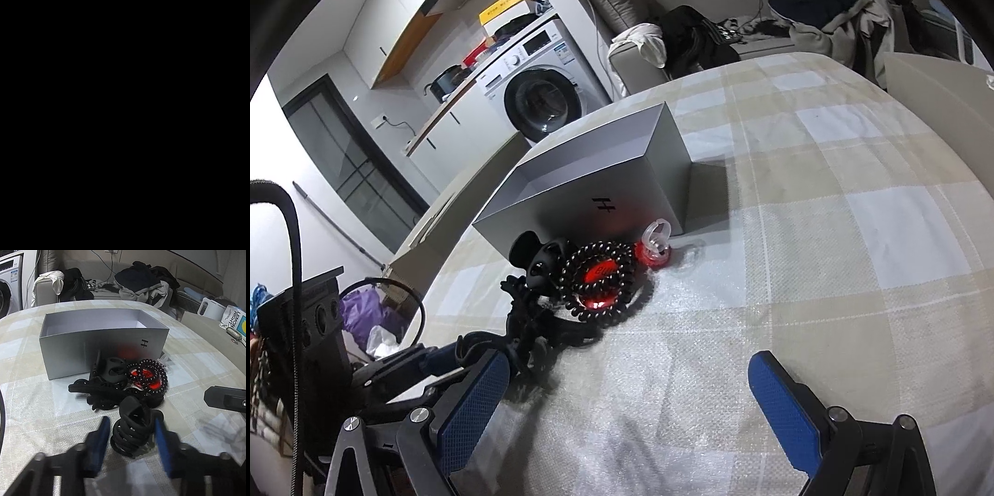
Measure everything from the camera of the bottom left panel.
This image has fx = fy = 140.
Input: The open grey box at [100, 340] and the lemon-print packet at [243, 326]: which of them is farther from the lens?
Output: lemon-print packet
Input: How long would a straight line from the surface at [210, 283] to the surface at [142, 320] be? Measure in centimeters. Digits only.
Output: 321.2
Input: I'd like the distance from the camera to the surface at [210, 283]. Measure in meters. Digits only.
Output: 2.130
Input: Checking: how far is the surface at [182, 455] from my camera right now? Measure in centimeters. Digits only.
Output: 6.6
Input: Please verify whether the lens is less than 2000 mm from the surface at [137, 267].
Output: yes
